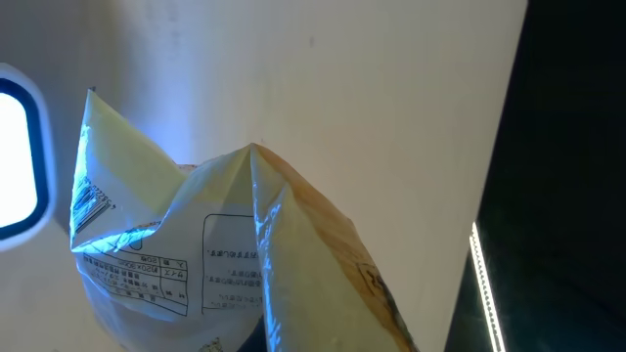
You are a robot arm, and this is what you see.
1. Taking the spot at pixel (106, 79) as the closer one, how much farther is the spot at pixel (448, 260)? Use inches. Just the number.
2.2
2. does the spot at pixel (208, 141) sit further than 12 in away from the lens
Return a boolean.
false
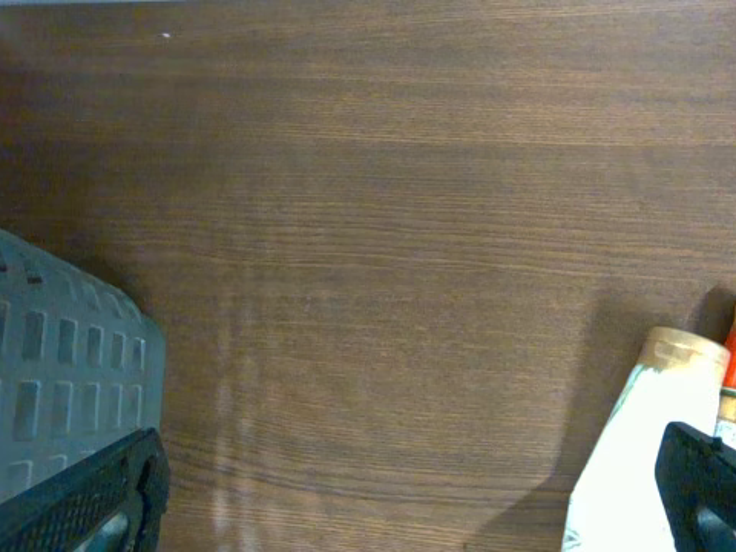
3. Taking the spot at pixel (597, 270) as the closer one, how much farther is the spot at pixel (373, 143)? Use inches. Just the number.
2.5
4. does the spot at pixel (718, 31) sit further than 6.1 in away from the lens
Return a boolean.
true
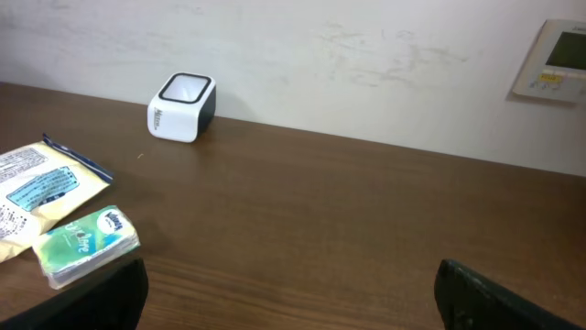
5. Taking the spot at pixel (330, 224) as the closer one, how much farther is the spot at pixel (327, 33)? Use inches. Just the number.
6.0
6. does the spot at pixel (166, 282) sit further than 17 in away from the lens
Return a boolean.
false
